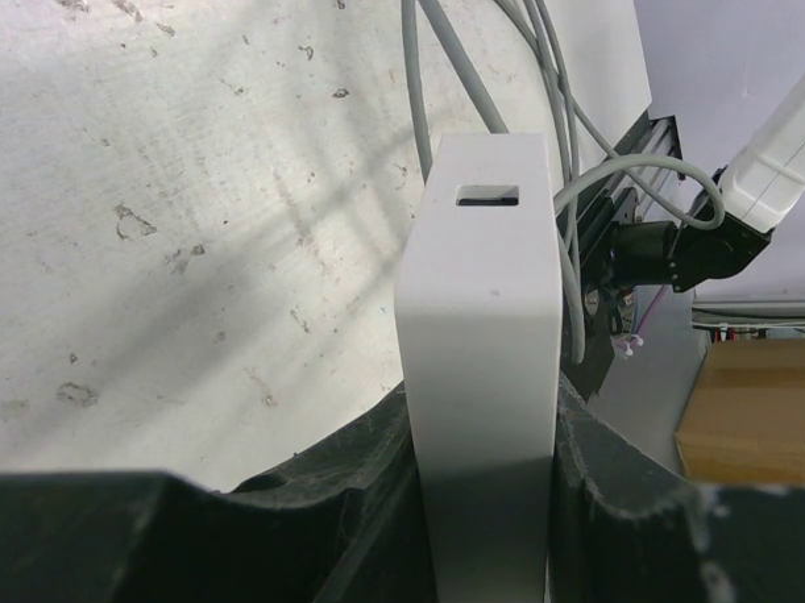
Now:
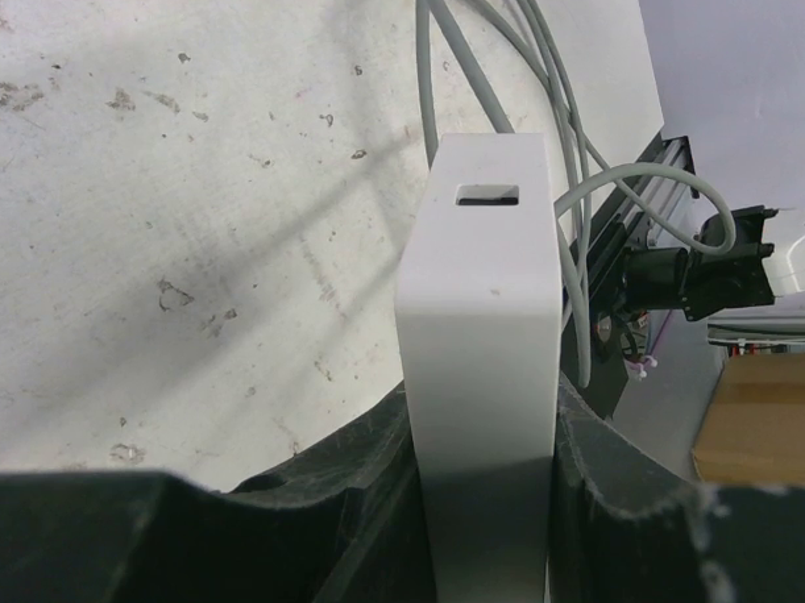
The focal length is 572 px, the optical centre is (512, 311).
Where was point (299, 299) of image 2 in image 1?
[274, 241]
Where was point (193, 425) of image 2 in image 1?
[154, 369]
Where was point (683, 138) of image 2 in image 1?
[670, 118]
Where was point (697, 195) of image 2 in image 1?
[683, 177]
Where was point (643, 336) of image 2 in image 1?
[630, 314]
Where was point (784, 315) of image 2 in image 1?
[768, 299]
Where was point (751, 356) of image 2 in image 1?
[733, 341]
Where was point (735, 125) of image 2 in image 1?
[723, 105]
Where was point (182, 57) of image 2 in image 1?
out of view
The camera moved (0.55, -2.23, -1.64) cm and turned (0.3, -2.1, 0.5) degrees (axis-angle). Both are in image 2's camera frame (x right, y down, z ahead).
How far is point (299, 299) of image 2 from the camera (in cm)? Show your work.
In image 1: (274, 241)
Lens distortion: small
With the camera's turn undone = (274, 241) rotated by (-0.3, 2.1, -0.5) degrees = (298, 247)
Shift in y = 247 - 299 = -52 px
Pixels from centre = 247 - 311 = -64 px
Depth = (focal length · move down - pixels from centre · move ahead) / shift = (572 · (-2.23) - (-64) · (-1.64)) / (-52) = (-1275.56 - 104.96) / (-52) = -1380.52 / (-52) = 26.5 cm
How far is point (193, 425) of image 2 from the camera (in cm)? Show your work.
In image 1: (154, 369)
Lens distortion: small
With the camera's turn undone = (154, 369) rotated by (-0.3, 2.1, -0.5) degrees = (183, 374)
Shift in y = 374 - 425 = -51 px
Pixels from centre = 374 - 311 = 63 px
Depth = (focal length · move down - pixels from centre · move ahead) / shift = (572 · (-2.23) - 63 · (-1.64)) / (-51) = (-1275.56 - (-103.32)) / (-51) = -1172.24 / (-51) = 23.0 cm
